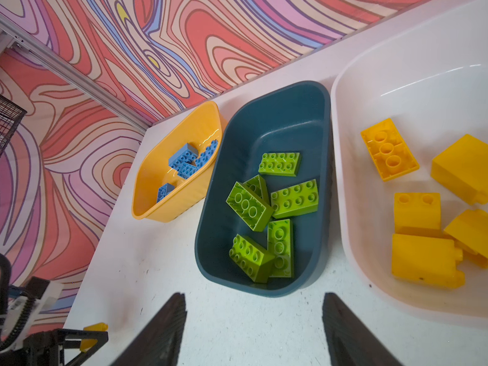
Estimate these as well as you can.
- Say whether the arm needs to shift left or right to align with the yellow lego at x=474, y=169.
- right
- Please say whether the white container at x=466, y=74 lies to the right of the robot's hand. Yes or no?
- yes
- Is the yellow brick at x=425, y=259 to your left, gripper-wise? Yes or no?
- no
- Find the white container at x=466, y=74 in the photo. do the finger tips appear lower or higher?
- lower
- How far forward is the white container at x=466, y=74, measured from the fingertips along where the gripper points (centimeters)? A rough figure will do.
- roughly 18 cm
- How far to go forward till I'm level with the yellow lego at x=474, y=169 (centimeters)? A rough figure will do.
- roughly 9 cm
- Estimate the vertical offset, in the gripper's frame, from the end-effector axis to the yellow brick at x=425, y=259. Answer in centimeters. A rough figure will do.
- 3 cm down
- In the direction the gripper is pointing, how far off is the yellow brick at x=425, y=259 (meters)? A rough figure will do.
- roughly 0.06 m
